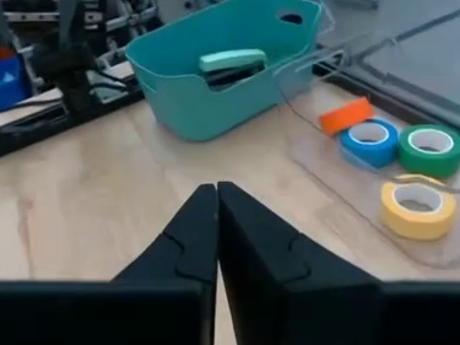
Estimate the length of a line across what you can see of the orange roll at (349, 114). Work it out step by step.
Physical span ≈ 6.1 cm
Edge pixels: (322, 127), (370, 105)
Span in pixels = √((370 − 322)² + (127 − 105)²) = 53 px
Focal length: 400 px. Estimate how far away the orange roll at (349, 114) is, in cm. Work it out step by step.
Distance from the camera = focal length × physical span / span in pixels = 400 × 6.1 / 53 = 46.0 cm
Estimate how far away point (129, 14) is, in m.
2.340
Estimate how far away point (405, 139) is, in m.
0.446
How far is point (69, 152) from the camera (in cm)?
62.9
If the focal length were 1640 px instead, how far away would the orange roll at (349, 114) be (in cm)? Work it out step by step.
Distance from the camera = focal length × physical span / span in pixels = 1640 × 6.1 / 53 = 188.8 cm
